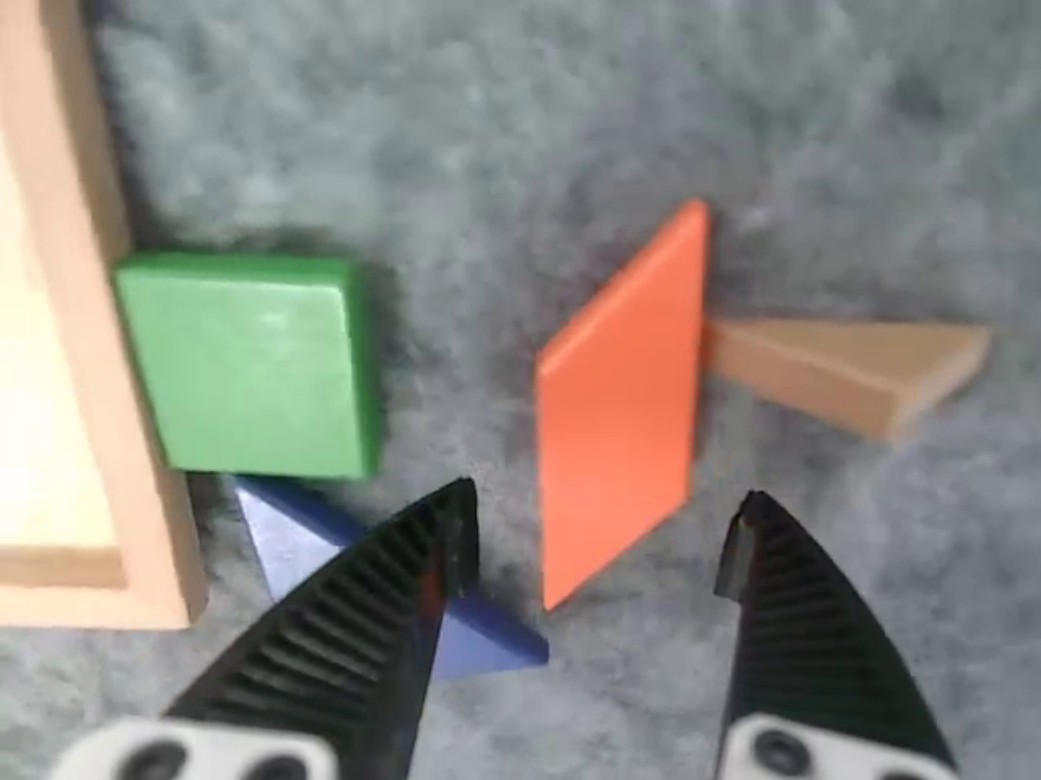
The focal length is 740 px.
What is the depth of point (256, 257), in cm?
11.1
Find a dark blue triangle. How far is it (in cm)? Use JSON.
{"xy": [285, 528], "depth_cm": 12.7}
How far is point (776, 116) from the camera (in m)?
0.103
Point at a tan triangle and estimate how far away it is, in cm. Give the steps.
Pixel: (846, 371)
Opposite edges: (723, 375), (963, 383)
Span in pixels = √((963 - 723)² + (383 - 375)²) = 240 px
True span ≈ 3.5 cm
Depth = focal length × true span / span in pixels = 740 × 3.5 / 240 = 10.8 cm
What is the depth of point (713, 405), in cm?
12.3
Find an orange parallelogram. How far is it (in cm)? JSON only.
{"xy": [627, 407], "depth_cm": 11.5}
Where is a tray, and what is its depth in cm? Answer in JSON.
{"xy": [139, 520], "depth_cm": 12.6}
